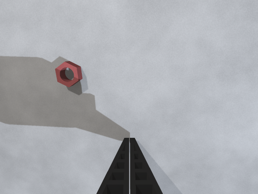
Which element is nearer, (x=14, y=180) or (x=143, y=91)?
(x=143, y=91)

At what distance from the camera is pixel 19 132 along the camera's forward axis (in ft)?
0.561

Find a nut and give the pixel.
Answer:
[63,76]

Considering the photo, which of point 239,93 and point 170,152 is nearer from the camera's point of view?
point 239,93

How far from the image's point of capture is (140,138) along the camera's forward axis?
0.163 metres

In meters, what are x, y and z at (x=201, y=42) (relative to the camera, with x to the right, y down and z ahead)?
(0.060, -0.045, 0.135)

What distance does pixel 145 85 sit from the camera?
148 millimetres

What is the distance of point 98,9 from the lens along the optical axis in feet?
0.440

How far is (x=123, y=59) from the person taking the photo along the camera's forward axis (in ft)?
0.471

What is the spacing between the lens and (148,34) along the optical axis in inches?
5.37

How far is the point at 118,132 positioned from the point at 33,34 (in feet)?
0.387

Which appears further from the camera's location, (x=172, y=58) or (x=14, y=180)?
(x=14, y=180)

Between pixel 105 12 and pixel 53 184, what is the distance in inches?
7.45

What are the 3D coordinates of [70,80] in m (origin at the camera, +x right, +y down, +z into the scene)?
(-0.054, -0.015, 0.150)

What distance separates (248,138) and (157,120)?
0.088 m

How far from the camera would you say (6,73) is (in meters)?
0.155

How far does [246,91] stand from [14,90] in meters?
0.217

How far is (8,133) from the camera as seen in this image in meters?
0.172
